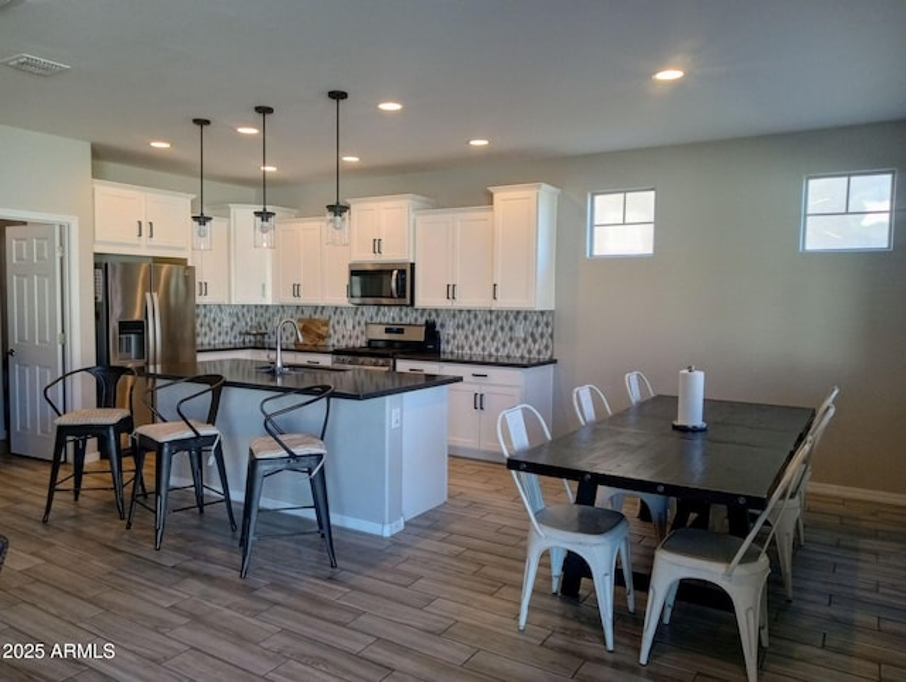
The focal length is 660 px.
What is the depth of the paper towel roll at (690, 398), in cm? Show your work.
Edges: (690, 366), (690, 429)
True span ≈ 32.9 cm
Span in pixels = 429 − 366 = 63 px
Distance from the camera = focal length × true span ÷ span in pixels = 660 × 32.9 ÷ 63 = 344.7 cm
